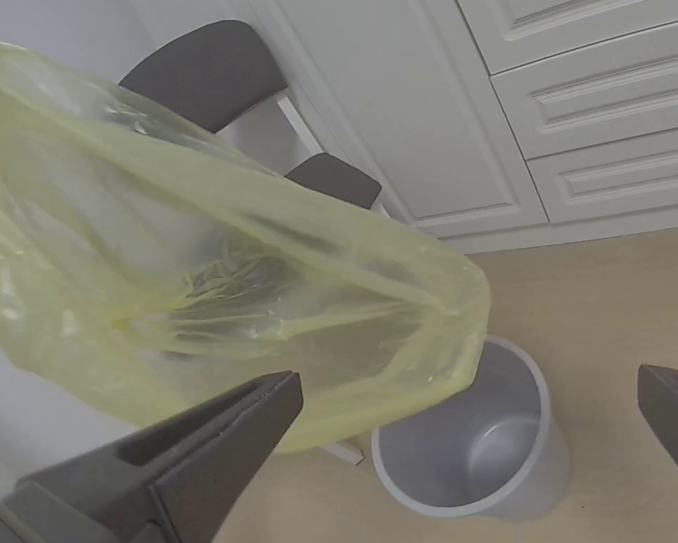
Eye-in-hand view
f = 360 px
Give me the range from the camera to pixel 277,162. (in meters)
Pixel 277,162 appears at a camera distance of 0.996 m.

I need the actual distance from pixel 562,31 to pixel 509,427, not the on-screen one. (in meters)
distance from pixel 562,31 to pixel 509,427 is roughly 0.653 m

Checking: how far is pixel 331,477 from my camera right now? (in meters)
The distance between the lens and pixel 331,477 is 0.758 m.

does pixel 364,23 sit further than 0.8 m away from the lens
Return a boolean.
false

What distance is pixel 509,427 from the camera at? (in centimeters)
The range from the camera to pixel 509,427 is 56.1 cm.

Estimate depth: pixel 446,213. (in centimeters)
Pixel 446,213 is at a depth of 83.9 cm.

